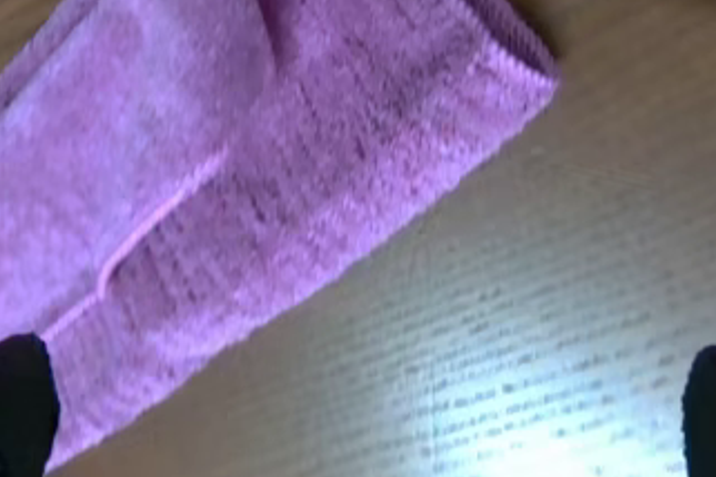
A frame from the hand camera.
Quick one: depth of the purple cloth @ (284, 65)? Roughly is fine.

189 mm

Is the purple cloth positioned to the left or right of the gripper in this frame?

left

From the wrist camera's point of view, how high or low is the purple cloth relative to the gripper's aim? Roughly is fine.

up by 9 mm

